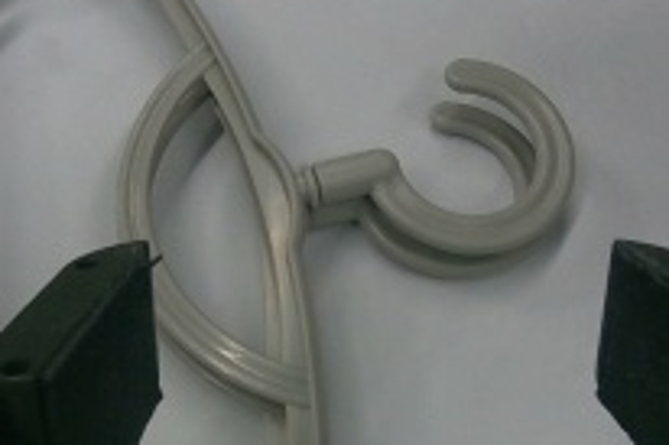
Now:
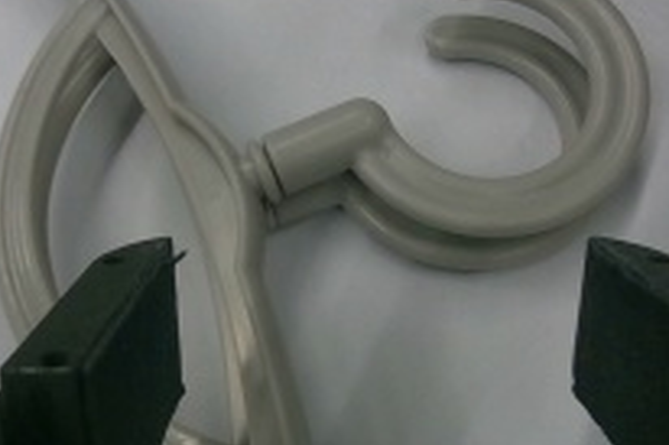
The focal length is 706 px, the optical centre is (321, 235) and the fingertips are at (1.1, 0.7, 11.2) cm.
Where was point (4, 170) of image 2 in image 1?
[129, 165]
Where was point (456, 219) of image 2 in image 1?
[437, 238]
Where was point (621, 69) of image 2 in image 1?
[559, 153]
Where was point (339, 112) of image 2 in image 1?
[366, 155]
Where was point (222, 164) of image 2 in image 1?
[283, 177]
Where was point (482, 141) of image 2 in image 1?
[460, 191]
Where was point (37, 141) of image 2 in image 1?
[153, 147]
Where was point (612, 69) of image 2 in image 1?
[551, 151]
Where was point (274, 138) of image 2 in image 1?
[320, 165]
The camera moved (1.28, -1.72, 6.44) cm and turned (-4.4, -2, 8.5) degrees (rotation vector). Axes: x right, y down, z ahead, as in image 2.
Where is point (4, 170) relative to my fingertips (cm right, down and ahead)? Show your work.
Match in image 1: (129, 165)
Lens distortion: small
Without the rotation = (129, 165) rotated by (4.4, 2, -8.5) degrees = (141, 138)
Disparity in x = 141 − 4 = 137 px
Pixels from centre = 141 − 321 = -180 px
Depth = (focal length × move right − pixels from centre × move ahead) ÷ disparity = (706 × 1.28 − (-180) × 6.44) ÷ 137 = (903.68 − (-1159.2)) ÷ 137 = 2062.88 ÷ 137 = 15.1 cm
Right of the camera = (x − centre x) × depth ÷ focal length = (4 − 321) × 15.1 ÷ 706 = -6.8 cm
Down from the camera = (y − centre y) × depth ÷ focal length = (170 − 235) × 15.1 ÷ 706 = -1.4 cm
From the fingertips = (right, down, depth) − fingertips = (-6.8, -1.4, 15.1) − (1.1, 0.7, 11.2) = (-7.9, -2.1, 3.9) cm
Between the fingers? no
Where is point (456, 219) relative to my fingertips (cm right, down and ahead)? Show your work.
Match in image 1: (437, 238)
Lens distortion: small
Without the rotation = (437, 238) rotated by (4.4, 2, -8.5) degrees = (458, 165)
Disparity in y = 165 − 219 = -54 px
Pixels from centre = 165 − 235 = -70 px
Depth = (focal length × move down − pixels from centre × move ahead) ÷ disparity = (706 × (-1.72) − (-70) × 6.44) ÷ (-54) = (-1214.32 − (-450.8)) ÷ (-54) = -763.52 ÷ (-54) = 14.1 cm
Right of the camera = (x − centre x) × depth ÷ focal length = (456 − 321) × 14.1 ÷ 706 = 2.7 cm
Down from the camera = (y − centre y) × depth ÷ focal length = (219 − 235) × 14.1 ÷ 706 = -0.3 cm
From the fingertips = (right, down, depth) − fingertips = (2.7, -0.3, 14.1) − (1.1, 0.7, 11.2) = (1.6, -1.0, 2.9) cm
Between the fingers? no
